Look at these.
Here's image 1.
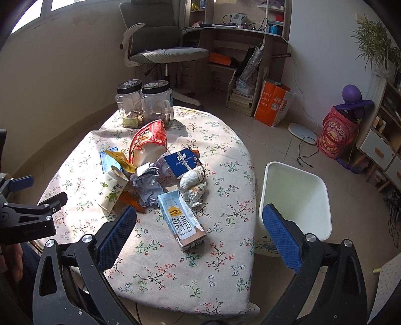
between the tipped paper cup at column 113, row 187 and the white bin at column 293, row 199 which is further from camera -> The white bin
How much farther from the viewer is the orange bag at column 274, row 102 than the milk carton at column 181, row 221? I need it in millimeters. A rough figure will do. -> 719 mm
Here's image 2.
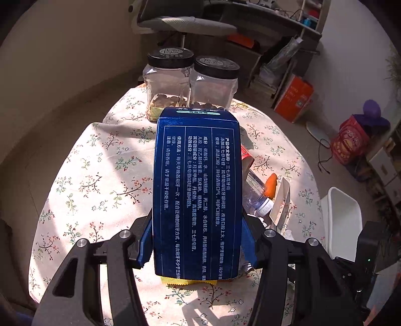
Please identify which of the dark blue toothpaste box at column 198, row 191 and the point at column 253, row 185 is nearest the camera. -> The dark blue toothpaste box at column 198, row 191
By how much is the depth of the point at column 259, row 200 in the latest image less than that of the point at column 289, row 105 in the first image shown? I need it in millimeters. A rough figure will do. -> 760 mm
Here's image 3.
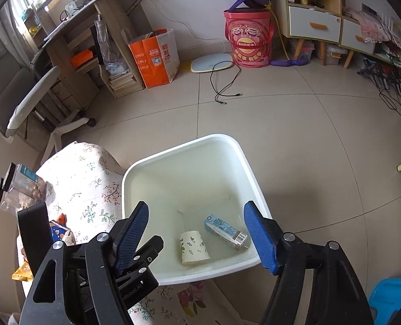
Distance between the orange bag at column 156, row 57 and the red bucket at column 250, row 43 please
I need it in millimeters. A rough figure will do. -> 525 mm
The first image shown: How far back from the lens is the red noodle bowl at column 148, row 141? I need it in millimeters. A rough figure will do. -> 323 mm
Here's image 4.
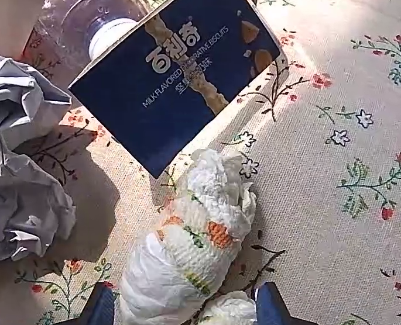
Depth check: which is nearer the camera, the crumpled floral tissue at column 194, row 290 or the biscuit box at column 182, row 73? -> The crumpled floral tissue
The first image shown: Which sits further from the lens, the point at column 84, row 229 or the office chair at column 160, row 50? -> The office chair at column 160, row 50
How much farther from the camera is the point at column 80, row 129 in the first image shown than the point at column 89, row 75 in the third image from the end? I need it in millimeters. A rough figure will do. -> 292 mm
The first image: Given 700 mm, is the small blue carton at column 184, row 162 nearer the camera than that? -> Yes
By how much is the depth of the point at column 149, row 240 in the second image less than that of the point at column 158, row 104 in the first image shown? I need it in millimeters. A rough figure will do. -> 382 mm
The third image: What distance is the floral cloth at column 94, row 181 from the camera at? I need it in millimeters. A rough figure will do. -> 316 mm
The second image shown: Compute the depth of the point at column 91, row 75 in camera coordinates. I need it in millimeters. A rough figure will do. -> 714 mm
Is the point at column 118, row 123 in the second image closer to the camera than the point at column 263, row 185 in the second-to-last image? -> Yes
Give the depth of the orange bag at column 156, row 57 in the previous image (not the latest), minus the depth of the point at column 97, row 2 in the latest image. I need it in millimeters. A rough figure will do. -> 626 mm
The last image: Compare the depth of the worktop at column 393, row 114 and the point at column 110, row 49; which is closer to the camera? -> The point at column 110, row 49
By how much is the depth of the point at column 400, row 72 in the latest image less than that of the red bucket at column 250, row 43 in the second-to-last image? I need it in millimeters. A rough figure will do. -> 522 mm
